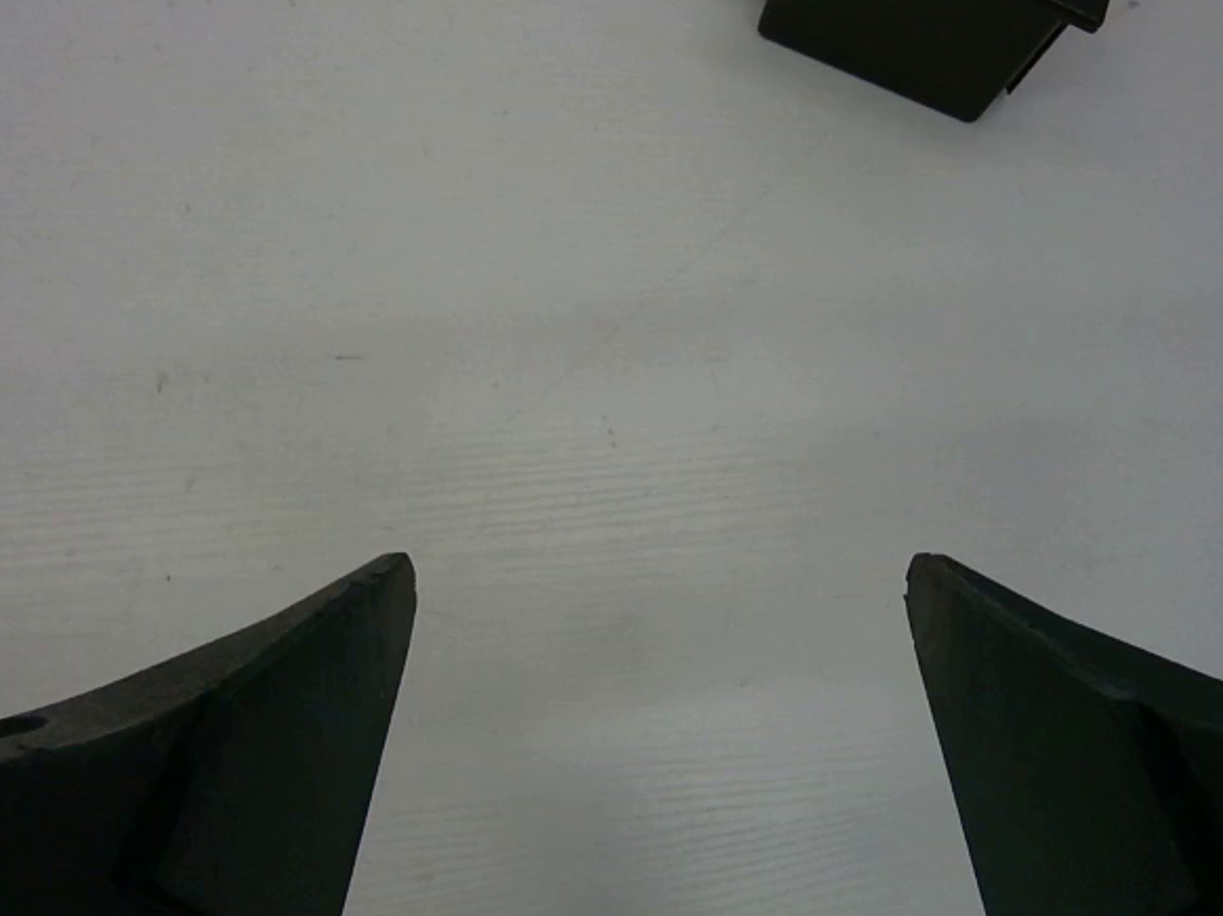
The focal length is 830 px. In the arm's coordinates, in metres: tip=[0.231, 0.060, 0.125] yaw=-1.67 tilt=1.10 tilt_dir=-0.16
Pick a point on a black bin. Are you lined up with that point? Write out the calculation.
Black bin: at (931, 13)
Going straight down, the gripper lands at: (621, 597)
Error right in the image ≈ 0.108 m
Error up in the image ≈ 0.213 m
Image right, in the arm's axes = (cos(yaw), sin(yaw)) = (cos(-1.67), sin(-1.67)) = (-0.099, -0.995)
Image up, in the arm's axes = (-sin(yaw), cos(yaw)) = (0.995, -0.099)
Move = error right · image right + error up · image up = 0.108 · (-0.099, -0.995) + 0.213 · (0.995, -0.099) = (0.201, -0.129) m
Target = tip + move = (0.231, 0.060) + (0.201, -0.129) = (0.432, -0.069) m
Length of the move = √(0.201² + (-0.129)²) = 0.239 m
Lined up (within 0.02 m)? 0.239 ≥ 0.02, so no
